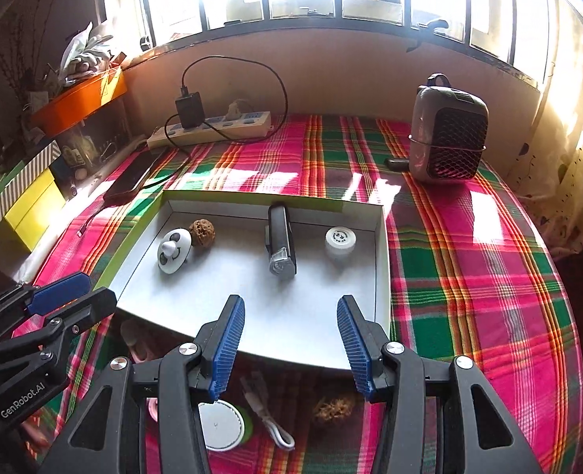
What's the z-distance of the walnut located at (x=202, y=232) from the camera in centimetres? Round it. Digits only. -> 22
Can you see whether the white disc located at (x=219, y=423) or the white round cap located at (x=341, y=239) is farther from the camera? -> white round cap
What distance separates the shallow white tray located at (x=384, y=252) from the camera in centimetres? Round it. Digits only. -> 19
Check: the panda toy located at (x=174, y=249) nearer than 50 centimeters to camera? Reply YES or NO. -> YES
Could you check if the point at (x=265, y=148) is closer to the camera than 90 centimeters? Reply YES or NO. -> YES
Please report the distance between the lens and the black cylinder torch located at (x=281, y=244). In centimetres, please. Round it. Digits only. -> 20
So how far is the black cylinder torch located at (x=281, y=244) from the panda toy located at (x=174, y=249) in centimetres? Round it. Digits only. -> 10
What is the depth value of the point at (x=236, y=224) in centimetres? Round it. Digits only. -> 25
